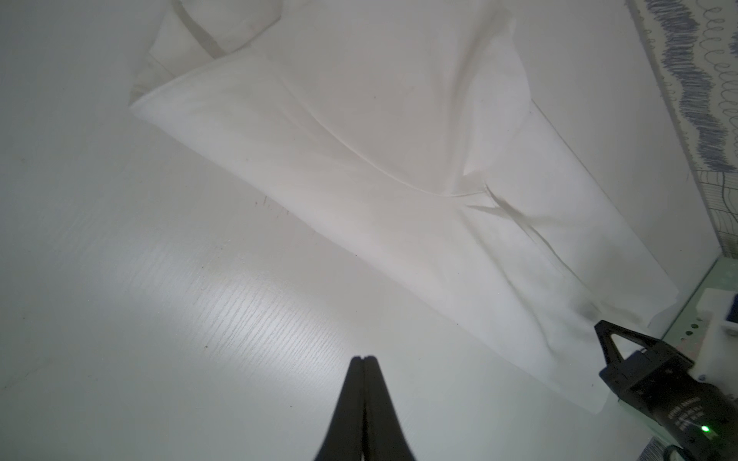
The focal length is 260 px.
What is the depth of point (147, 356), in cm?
20.8
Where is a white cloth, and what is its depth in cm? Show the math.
Location: (370, 112)
Endpoints: (365, 260), (511, 39)
Size in the image = √((511 - 365)² + (260 - 39)²) = 265 px
Actual size ≈ 24.1 cm
Distance from the camera = focal length × actual size / size in the image = 260 × 24.1 / 265 = 23.6 cm
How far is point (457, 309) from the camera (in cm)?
29.5
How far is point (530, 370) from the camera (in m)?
0.36
